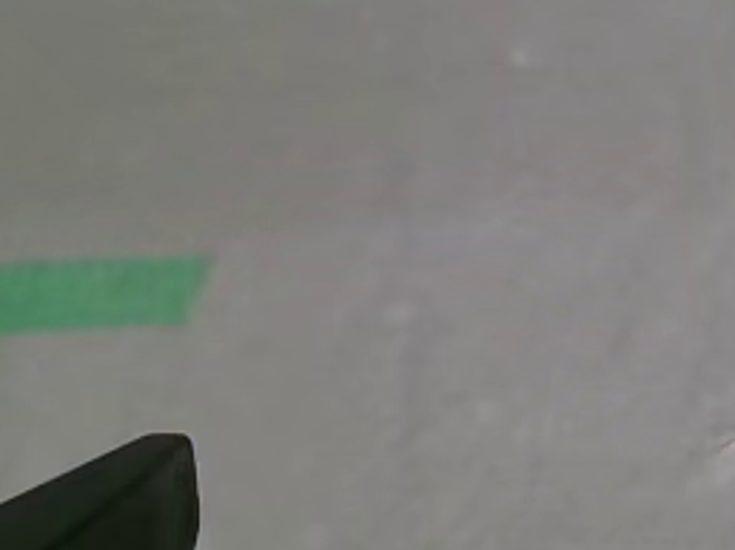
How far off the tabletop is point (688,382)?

0.0 cm

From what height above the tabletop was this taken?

29.6 cm

